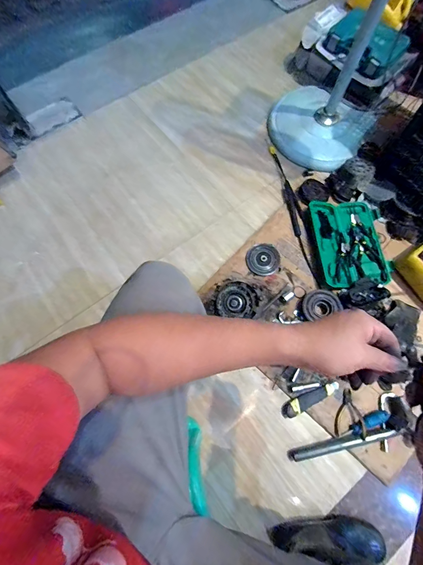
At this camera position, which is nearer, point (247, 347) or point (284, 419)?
point (247, 347)

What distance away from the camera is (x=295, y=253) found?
0.962 meters

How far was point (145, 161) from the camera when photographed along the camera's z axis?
1113mm

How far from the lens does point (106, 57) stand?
124.6 cm

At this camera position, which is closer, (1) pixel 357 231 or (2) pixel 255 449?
(2) pixel 255 449

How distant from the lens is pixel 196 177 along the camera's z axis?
1.096 metres

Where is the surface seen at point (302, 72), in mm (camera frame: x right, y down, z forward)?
(385, -884, 1268)

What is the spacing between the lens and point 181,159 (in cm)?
112.2

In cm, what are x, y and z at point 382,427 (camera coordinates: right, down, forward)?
(44.3, 37.3, 77.6)

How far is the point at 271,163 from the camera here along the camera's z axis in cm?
110.4

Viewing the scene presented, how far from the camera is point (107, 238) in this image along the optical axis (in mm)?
1000

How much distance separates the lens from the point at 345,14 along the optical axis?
3.716 feet

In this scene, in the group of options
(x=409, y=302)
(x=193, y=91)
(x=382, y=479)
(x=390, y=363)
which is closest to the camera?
(x=390, y=363)

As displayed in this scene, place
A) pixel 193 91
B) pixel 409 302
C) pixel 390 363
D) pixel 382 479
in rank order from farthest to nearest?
pixel 193 91 > pixel 409 302 > pixel 382 479 > pixel 390 363

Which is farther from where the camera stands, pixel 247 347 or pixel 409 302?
pixel 409 302

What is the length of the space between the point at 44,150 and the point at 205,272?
763 millimetres

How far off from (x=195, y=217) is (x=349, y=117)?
27.61 inches

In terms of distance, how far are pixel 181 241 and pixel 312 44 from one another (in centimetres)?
92.6

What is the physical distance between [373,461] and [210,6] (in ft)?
6.473

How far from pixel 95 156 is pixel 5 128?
1.091ft

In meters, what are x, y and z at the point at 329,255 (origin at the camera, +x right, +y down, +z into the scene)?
(0.367, -0.086, 0.935)

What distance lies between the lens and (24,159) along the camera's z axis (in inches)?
43.05

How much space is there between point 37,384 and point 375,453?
0.854m
